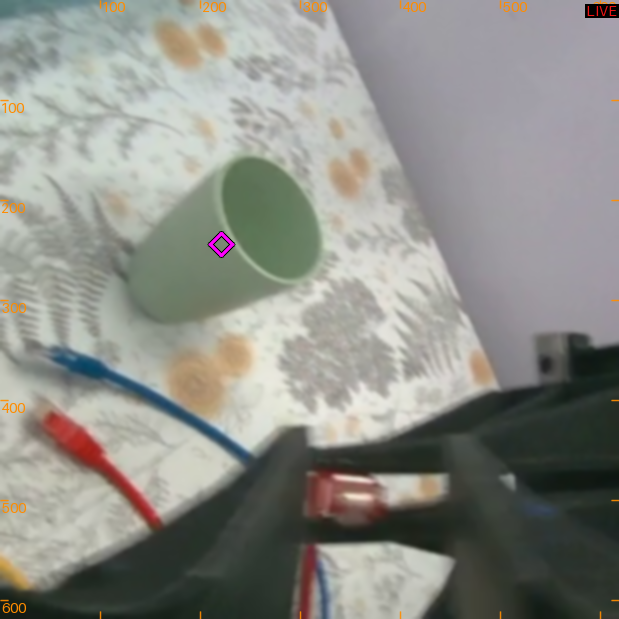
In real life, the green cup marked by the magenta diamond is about 119mm long.
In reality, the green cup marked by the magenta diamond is 68mm wide.
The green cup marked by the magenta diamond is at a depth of 369mm.
